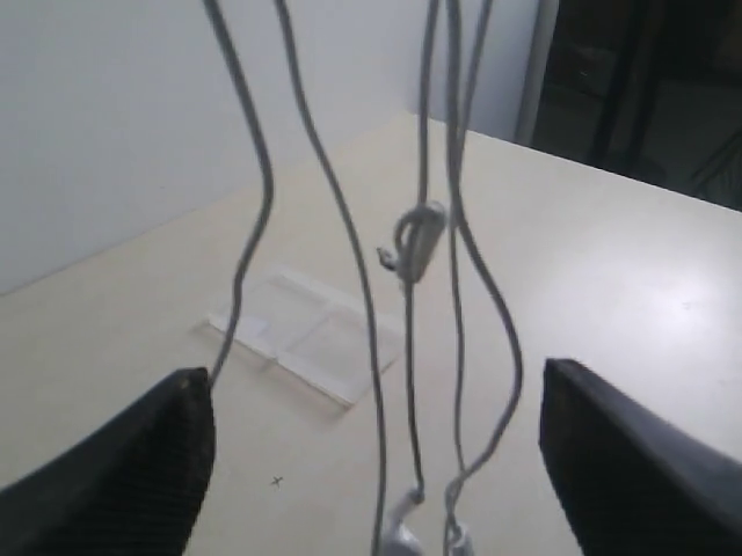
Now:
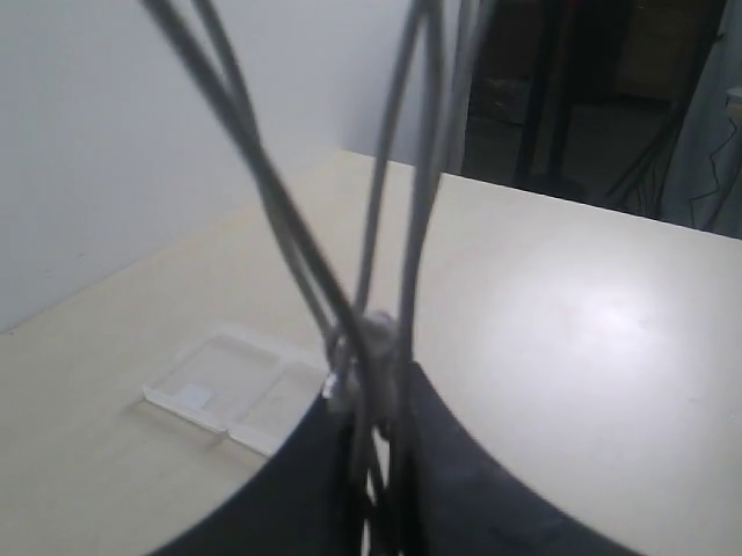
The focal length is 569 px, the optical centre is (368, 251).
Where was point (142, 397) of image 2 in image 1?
[207, 322]
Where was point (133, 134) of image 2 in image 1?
[215, 84]
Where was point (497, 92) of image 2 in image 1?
[582, 61]
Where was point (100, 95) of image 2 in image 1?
[187, 46]
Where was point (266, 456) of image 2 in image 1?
[308, 384]
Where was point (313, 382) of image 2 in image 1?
[357, 326]
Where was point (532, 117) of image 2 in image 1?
[615, 91]
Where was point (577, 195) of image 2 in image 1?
[654, 177]
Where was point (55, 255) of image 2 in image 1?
[140, 190]
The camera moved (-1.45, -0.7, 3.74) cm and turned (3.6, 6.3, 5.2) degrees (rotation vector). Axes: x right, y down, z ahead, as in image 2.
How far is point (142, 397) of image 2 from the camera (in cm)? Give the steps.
Same point in image 1: (207, 322)
Lens distortion: small
With the camera's turn undone = (207, 322) rotated by (-3.6, -6.3, -5.2) degrees = (144, 380)
Disparity in y = 380 - 397 = -17 px
Pixels from centre = 380 - 251 = 129 px
Depth = (focal length * move down - pixels from centre * move ahead) / disparity = (569 * (-0.7) - 129 * 3.74) / (-17) = (-398.3 - 482.46) / (-17) = -880.76 / (-17) = 51.8 cm
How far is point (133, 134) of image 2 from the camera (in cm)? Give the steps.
Same point in image 1: (215, 84)
Lens distortion: small
With the camera's turn undone = (215, 84) rotated by (-3.6, -6.3, -5.2) degrees = (135, 134)
Disparity in x = 135 - 133 = 2 px, too small to triangulate
Depth ~ 66.9 cm
